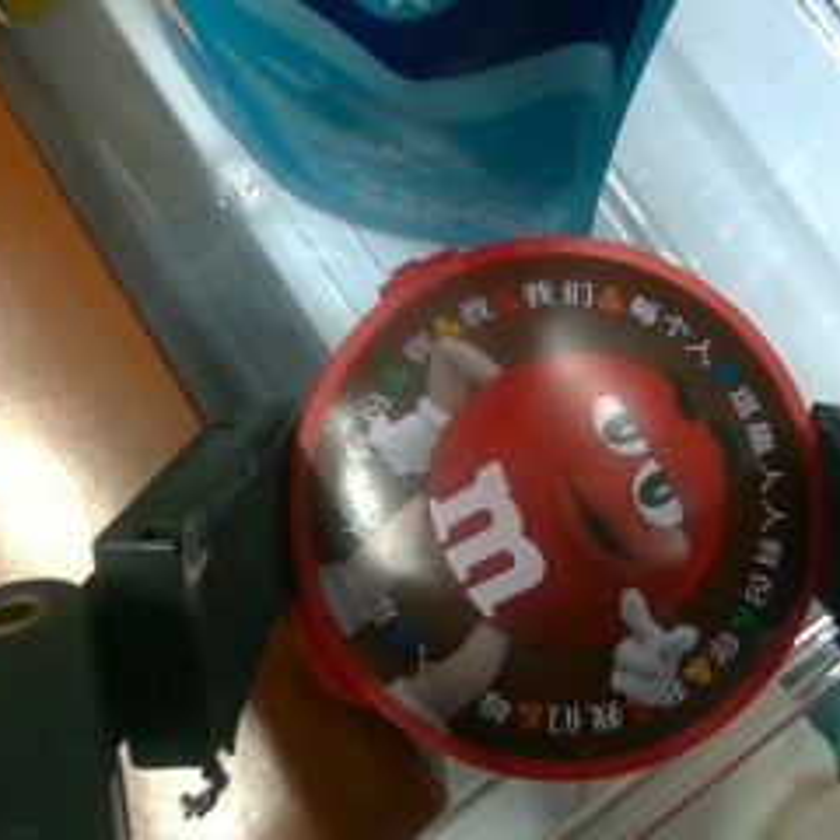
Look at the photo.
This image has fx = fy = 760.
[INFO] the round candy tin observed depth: 82 millimeters
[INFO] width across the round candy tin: 57 millimeters
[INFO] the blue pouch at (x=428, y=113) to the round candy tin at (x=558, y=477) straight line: 52 millimeters
